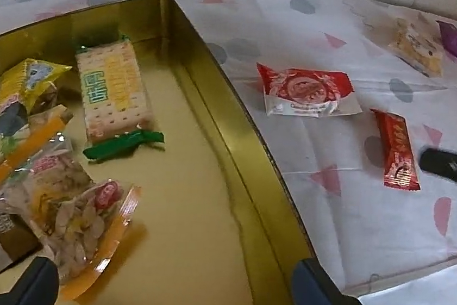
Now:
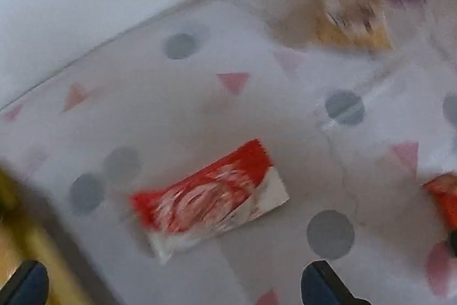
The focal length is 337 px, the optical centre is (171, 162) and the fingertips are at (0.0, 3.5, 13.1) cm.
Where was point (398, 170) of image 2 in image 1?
[426, 140]
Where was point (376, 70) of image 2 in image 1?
[426, 83]
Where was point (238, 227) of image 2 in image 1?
[320, 117]
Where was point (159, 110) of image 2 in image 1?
[280, 31]
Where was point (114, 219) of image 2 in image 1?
[234, 76]
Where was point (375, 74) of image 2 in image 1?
[425, 84]
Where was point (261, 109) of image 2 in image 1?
[348, 64]
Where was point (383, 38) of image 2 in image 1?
[437, 65]
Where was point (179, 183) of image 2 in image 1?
[293, 69]
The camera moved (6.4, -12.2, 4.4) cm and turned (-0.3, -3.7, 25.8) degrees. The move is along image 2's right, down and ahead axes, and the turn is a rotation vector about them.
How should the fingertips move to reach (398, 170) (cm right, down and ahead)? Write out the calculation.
Same point in image 1: (426, 140)
Lens distortion: too large to triangulate
Depth by eye ~ 17.0 cm
Right of the camera ~ 13.7 cm
Down from the camera ~ 0.5 cm
From the fingertips = (right, down, depth) - fingertips = (13.7, 0.5, 17.0) - (0.0, 3.5, 13.1) = (13.7, -3.0, 3.9) cm
Between the fingers? no
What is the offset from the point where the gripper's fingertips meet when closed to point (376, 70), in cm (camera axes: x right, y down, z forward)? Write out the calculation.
Same point in image 1: (426, 83)
Lens distortion: too large to triangulate
Depth by eye ~ 19.8 cm
Right of the camera ~ 14.4 cm
Down from the camera ~ -6.4 cm
From the fingertips = (right, down, depth) - fingertips = (14.4, -6.4, 19.8) - (0.0, 3.5, 13.1) = (14.4, -9.9, 6.7) cm
Between the fingers? no
